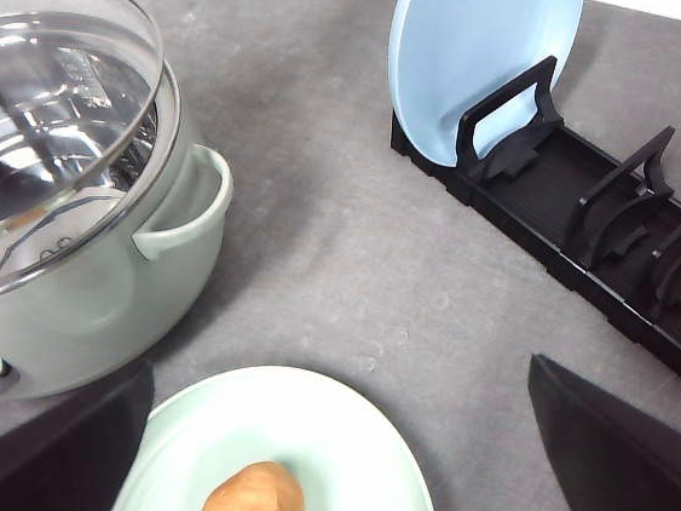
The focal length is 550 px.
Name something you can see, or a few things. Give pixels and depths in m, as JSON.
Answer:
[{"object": "plate", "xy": [342, 441], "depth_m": 0.346}]

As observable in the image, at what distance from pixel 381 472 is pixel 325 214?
20.6 cm

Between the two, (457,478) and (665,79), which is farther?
(665,79)

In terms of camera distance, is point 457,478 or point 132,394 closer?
point 132,394

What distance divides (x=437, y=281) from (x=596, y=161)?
0.17m

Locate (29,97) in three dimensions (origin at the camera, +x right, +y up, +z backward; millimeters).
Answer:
(-228, 116, -402)

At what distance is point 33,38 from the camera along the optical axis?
0.38 metres

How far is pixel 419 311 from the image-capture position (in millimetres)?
402

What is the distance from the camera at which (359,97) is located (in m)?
0.53

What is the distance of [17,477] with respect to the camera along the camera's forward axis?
79mm

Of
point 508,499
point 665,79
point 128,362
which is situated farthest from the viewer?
point 665,79

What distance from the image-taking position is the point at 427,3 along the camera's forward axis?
0.37m

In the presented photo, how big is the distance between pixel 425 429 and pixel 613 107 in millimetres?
356

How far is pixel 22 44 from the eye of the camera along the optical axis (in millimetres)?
378

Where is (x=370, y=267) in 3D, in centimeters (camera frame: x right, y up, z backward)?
(2.3, -0.9, -42.3)

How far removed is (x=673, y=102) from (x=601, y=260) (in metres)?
0.22

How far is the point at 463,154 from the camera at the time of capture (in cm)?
42.9

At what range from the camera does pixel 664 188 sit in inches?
16.33
